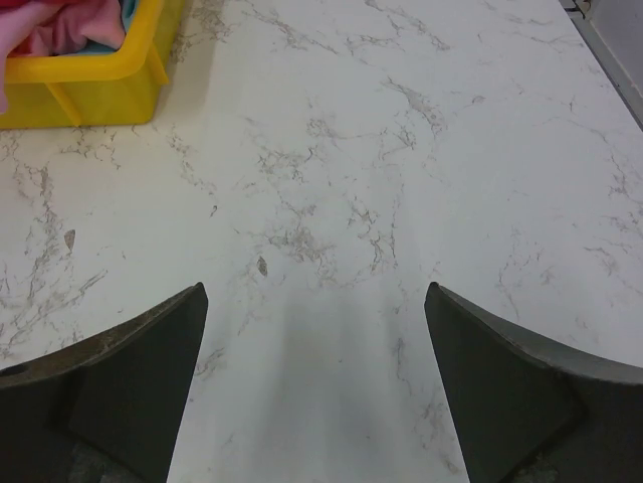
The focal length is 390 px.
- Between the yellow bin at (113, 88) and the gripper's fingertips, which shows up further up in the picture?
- The yellow bin at (113, 88)
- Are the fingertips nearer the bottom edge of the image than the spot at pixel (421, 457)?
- No
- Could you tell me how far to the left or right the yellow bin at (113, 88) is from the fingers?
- Left by 13.9 centimeters
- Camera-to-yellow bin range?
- 26.7 centimeters
